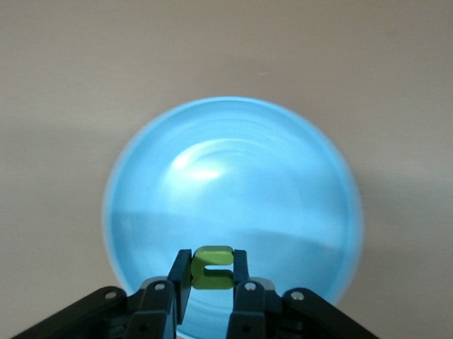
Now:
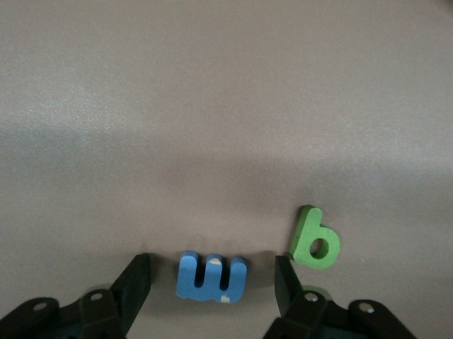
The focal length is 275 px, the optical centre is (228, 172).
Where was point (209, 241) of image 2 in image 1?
out of view
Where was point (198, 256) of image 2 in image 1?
out of view
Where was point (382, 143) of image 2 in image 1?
out of view
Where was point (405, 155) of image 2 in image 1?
out of view
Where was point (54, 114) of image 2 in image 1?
[439, 301]
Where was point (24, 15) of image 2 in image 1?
[428, 242]
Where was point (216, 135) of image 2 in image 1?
out of view
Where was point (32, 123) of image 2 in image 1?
[424, 305]
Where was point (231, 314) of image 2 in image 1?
out of view
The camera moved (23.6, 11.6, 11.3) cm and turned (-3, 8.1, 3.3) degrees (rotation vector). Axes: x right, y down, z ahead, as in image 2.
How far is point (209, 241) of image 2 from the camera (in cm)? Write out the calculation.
In image 1: out of view, so can't triangulate
Depth by eye ~ 15.1 cm
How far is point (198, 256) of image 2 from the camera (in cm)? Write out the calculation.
In image 1: out of view, so can't triangulate
Depth by eye ~ 15.2 cm
